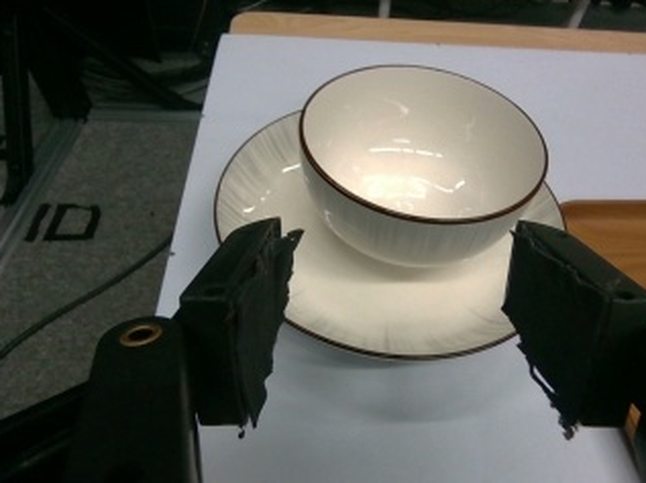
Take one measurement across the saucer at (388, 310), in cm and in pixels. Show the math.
True size ≈ 15.6 cm
Edges: (223, 177), (501, 339)
Apparent size = √((501 - 223)² + (339 - 177)²) = 322 px
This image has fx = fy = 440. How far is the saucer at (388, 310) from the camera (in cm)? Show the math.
Distance from the camera = focal length · true size / apparent size = 440 · 15.6 / 322 = 21.3 cm
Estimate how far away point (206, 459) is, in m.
0.170
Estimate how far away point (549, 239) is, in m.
0.090
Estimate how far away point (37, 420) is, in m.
0.063
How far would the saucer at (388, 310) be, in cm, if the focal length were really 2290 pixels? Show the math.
Distance from the camera = focal length · true size / apparent size = 2290 · 15.6 / 322 = 110.9 cm
